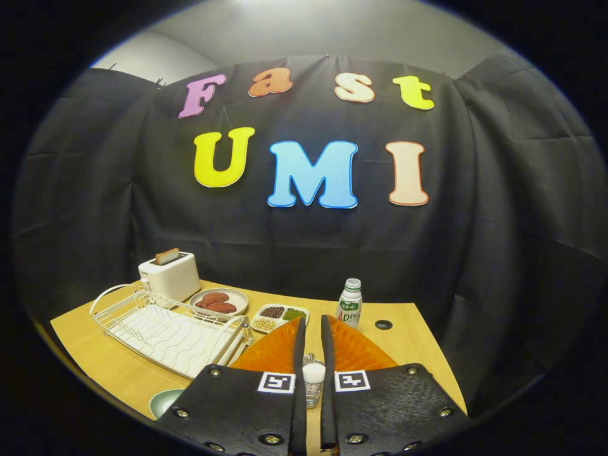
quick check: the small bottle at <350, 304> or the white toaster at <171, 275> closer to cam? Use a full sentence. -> Of the small bottle at <350, 304> and the white toaster at <171, 275>, nearest the camera position is the small bottle.
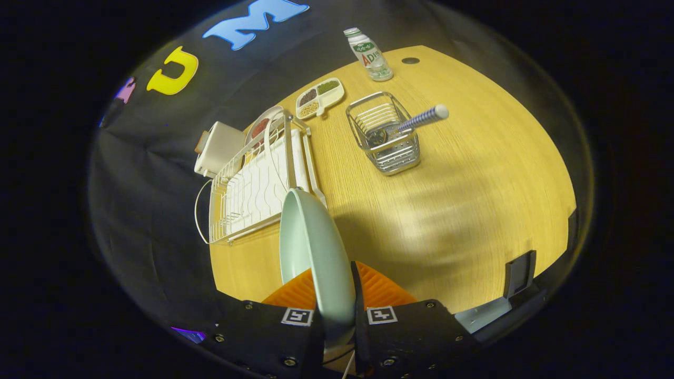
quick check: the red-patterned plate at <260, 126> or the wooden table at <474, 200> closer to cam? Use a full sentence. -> Of the red-patterned plate at <260, 126> and the wooden table at <474, 200>, nearest the camera position is the wooden table.
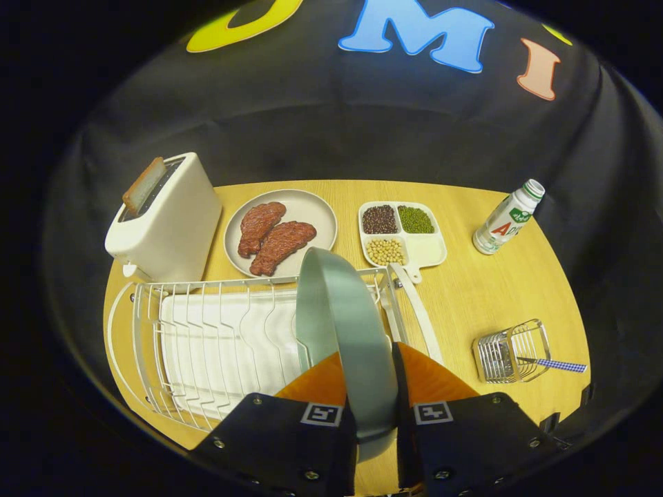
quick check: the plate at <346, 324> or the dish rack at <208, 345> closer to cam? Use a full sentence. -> Of the plate at <346, 324> and the dish rack at <208, 345>, nearest the camera position is the plate.
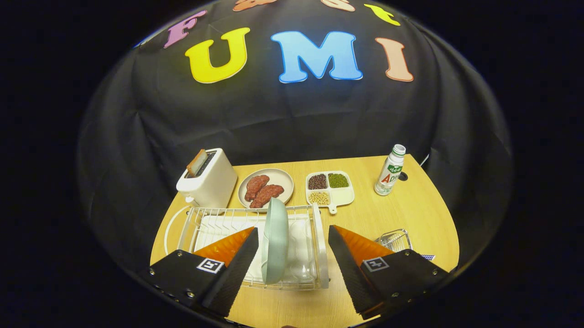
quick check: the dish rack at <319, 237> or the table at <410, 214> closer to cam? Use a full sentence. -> Of the dish rack at <319, 237> and the table at <410, 214>, nearest the camera position is the dish rack.
